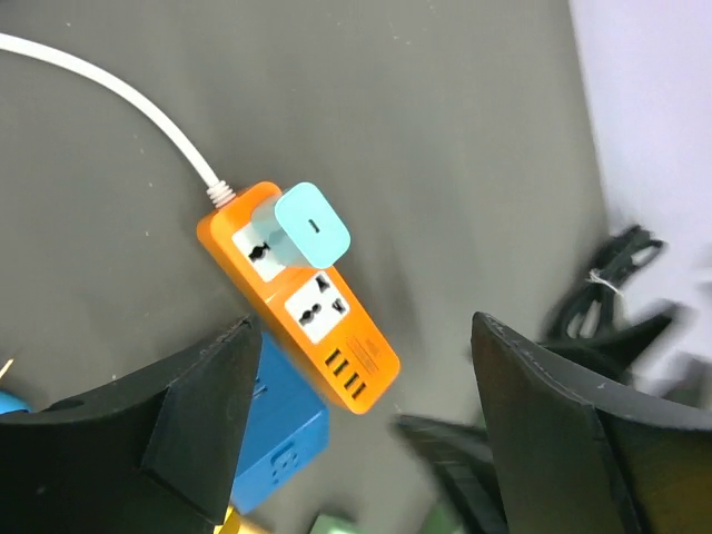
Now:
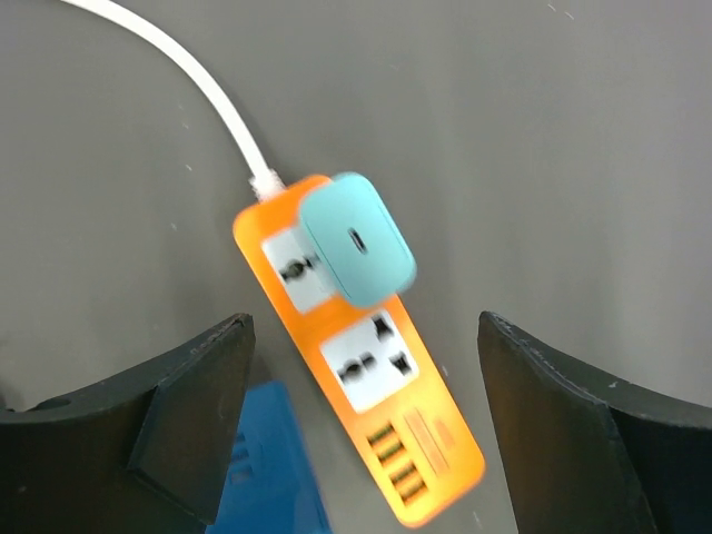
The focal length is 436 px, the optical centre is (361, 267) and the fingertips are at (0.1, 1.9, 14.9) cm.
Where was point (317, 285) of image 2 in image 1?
[274, 260]
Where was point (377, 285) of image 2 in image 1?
[329, 255]
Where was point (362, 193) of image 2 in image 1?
[312, 195]
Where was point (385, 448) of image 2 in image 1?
[337, 366]
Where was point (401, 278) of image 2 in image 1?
[344, 248]
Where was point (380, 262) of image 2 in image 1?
[330, 239]
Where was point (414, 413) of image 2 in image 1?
[352, 338]
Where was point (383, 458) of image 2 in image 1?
[336, 373]
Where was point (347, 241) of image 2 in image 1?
[308, 229]
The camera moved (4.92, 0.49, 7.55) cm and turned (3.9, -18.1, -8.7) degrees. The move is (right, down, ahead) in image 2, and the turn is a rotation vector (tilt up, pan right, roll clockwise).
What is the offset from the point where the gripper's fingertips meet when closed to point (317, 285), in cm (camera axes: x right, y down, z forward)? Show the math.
Match in image 1: (274, 260)
Lens distortion: small
With the camera's turn undone = (274, 260) rotated by (-3.9, 18.1, 8.7) degrees = (412, 287)
Disparity in x = 412 - 317 = 95 px
Pixels from centre = 412 - 361 = 51 px
Depth = (focal length * move right - pixels from centre * move ahead) / disparity = (436 * 4.92 - 51 * 7.55) / 95 = (2145.12 - 385.05) / 95 = 1760.07 / 95 = 18.5 cm
Right of the camera = (x - centre x) * depth / focal length = (317 - 361) * 18.5 / 436 = -1.9 cm
Down from the camera = (y - centre y) * depth / focal length = (285 - 267) * 18.5 / 436 = 0.8 cm
From the fingertips = (right, down, depth) - fingertips = (-1.9, 0.8, 18.5) - (0.1, 1.9, 14.9) = (-2.0, -1.1, 3.6) cm
Between the fingers? no
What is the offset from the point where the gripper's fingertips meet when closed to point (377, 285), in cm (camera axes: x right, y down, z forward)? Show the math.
Match in image 1: (329, 255)
Lens distortion: small
With the camera's turn undone = (329, 255) rotated by (-3.9, 18.1, 8.7) degrees = (468, 291)
Disparity in x = 468 - 377 = 91 px
Pixels from centre = 468 - 361 = 107 px
Depth = (focal length * move right - pixels from centre * move ahead) / disparity = (436 * 4.92 - 107 * 7.55) / 91 = (2145.12 - 807.85) / 91 = 1337.27 / 91 = 14.7 cm
Right of the camera = (x - centre x) * depth / focal length = (377 - 361) * 14.7 / 436 = 0.5 cm
Down from the camera = (y - centre y) * depth / focal length = (285 - 267) * 14.7 / 436 = 0.6 cm
From the fingertips = (right, down, depth) - fingertips = (0.5, 0.6, 14.7) - (0.1, 1.9, 14.9) = (0.4, -1.3, -0.2) cm
Between the fingers? maybe
